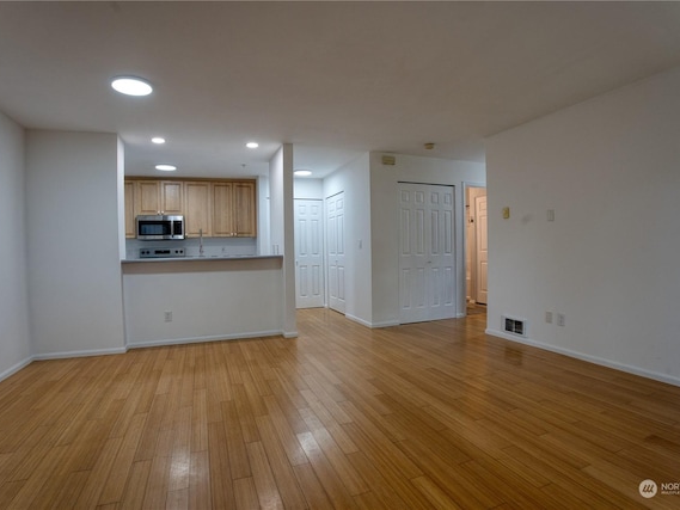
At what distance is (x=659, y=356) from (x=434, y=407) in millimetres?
1960

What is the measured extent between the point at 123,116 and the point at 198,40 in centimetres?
174

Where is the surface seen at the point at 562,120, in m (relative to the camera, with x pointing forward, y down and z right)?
(3.52, -1.34, 2.21)

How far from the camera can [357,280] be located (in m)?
5.46

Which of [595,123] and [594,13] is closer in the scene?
[594,13]

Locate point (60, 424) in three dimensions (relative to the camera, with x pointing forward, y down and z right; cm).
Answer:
(239, 112, -185)

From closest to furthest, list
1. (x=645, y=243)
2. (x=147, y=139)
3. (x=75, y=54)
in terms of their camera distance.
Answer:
1. (x=75, y=54)
2. (x=645, y=243)
3. (x=147, y=139)

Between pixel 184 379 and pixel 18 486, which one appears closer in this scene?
pixel 18 486

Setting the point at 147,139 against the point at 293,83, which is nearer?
the point at 293,83

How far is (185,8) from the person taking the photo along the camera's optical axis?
6.43ft

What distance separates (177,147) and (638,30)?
183 inches

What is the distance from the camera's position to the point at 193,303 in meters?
4.51

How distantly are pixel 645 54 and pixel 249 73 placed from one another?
2.85m

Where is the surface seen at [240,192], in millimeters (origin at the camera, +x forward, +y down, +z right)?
(6937, -1198, -1913)

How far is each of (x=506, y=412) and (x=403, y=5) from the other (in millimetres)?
2579

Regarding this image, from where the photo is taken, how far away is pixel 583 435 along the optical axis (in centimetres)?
208

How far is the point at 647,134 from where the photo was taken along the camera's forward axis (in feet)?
9.48

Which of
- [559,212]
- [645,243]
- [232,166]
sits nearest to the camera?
[645,243]

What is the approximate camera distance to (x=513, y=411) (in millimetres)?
2405

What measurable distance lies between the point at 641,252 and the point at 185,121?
434 centimetres

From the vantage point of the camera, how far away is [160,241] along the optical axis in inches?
269

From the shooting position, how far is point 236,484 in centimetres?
174

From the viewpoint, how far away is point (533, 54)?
2.45 metres
